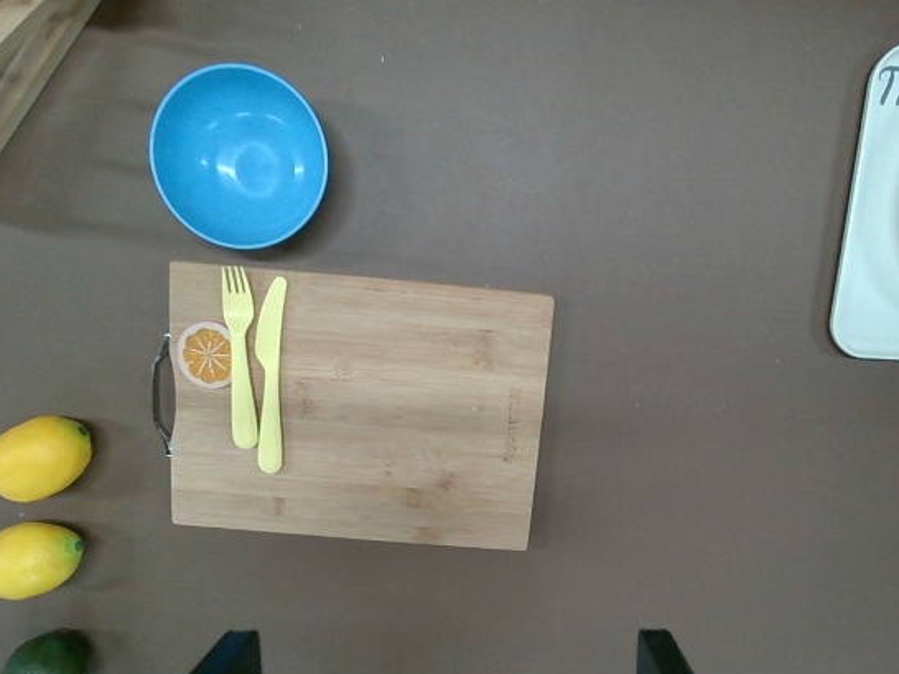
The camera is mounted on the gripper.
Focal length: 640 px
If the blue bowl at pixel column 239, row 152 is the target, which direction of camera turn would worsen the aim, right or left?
Right.
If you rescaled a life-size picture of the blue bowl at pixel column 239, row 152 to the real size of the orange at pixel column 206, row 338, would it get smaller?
Yes.
